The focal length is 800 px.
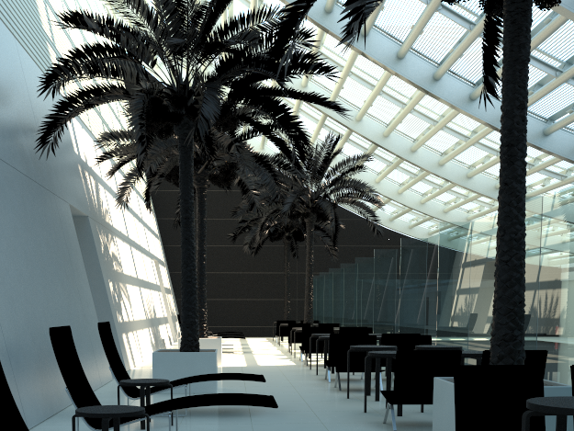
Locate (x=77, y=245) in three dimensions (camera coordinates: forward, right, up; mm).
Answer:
(14591, -3764, -529)

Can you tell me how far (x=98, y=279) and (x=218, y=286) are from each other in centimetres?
2094

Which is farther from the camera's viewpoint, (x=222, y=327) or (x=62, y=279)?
(x=222, y=327)

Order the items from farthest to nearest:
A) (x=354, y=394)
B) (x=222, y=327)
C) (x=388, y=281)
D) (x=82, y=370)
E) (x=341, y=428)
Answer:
(x=222, y=327) > (x=388, y=281) > (x=354, y=394) > (x=341, y=428) > (x=82, y=370)

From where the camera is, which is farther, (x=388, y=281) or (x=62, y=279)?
(x=388, y=281)

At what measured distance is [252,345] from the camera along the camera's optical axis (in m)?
29.2

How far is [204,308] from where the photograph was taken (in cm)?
1869

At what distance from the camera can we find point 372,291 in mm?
21136

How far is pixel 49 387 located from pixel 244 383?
16.0ft

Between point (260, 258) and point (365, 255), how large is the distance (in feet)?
16.2

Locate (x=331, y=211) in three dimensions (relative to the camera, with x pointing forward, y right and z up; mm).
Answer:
(24793, 1317, 80)

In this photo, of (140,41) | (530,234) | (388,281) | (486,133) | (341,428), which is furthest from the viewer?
(486,133)

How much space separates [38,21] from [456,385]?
13.4 m

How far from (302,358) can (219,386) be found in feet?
22.0

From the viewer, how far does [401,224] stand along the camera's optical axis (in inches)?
1490

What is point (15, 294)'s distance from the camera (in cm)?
941

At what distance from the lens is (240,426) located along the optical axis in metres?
8.70

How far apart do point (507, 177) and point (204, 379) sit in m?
4.29

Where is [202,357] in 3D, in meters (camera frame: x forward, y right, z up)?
(12.30, -1.31, -2.16)

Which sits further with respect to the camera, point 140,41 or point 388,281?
point 388,281

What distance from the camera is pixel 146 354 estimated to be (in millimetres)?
20752

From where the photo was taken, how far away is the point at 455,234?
12.8 metres

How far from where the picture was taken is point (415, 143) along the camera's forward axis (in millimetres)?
25148
